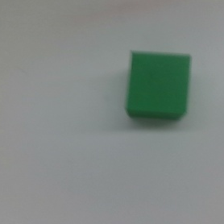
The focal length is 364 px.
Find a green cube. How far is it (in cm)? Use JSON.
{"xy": [159, 84], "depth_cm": 29.4}
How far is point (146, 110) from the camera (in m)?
0.293
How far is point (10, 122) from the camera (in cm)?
34.7
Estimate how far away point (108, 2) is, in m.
0.366
